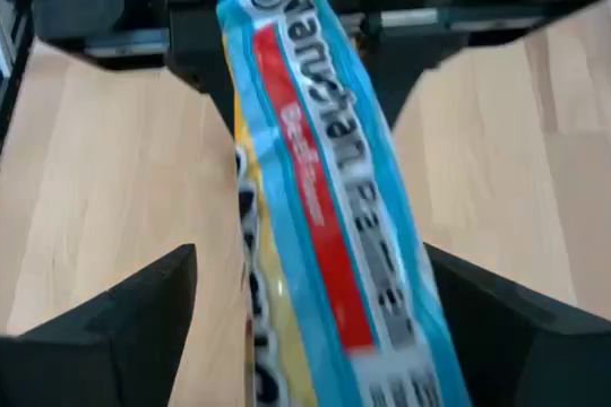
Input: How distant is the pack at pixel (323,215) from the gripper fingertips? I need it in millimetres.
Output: 48
